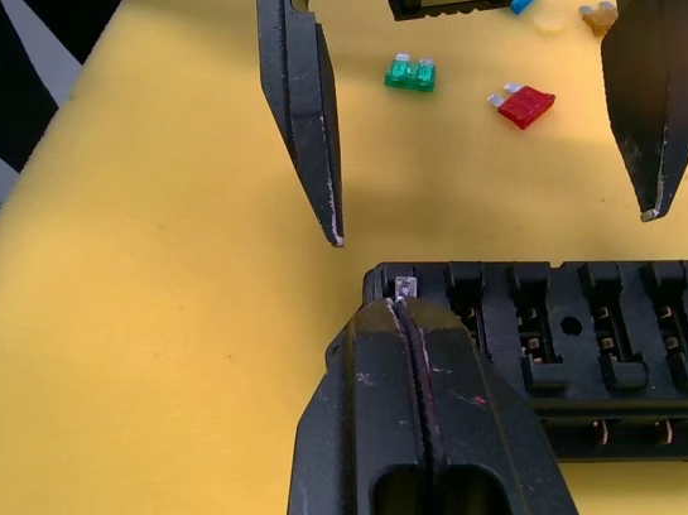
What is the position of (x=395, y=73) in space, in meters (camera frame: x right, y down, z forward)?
(0.019, -0.067, 0.183)

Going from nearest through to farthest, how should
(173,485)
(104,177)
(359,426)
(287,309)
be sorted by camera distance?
(359,426) < (173,485) < (287,309) < (104,177)

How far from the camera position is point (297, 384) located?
126mm

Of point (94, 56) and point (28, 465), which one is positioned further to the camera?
point (94, 56)

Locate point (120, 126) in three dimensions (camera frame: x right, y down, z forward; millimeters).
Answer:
(-78, -45, 174)

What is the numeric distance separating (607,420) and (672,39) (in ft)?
0.28

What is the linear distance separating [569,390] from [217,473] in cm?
8.1

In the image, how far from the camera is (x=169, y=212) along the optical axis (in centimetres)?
15.4

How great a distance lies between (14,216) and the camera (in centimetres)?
15.4

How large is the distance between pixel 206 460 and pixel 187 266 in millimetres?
55

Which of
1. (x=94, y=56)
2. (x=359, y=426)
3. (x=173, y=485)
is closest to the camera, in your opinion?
(x=359, y=426)

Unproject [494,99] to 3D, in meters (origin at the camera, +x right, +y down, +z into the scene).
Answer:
(0.055, -0.058, 0.181)

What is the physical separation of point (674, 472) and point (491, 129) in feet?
0.38

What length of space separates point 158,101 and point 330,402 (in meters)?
0.15

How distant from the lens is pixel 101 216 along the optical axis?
154mm

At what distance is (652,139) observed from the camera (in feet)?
0.37

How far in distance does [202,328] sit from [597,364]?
9.7 centimetres

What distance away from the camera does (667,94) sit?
110mm

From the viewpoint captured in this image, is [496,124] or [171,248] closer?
[171,248]

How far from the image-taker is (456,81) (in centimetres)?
18.7

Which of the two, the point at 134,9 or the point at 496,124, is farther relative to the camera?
the point at 134,9

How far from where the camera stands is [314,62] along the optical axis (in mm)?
114

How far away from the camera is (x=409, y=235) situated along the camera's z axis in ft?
0.49
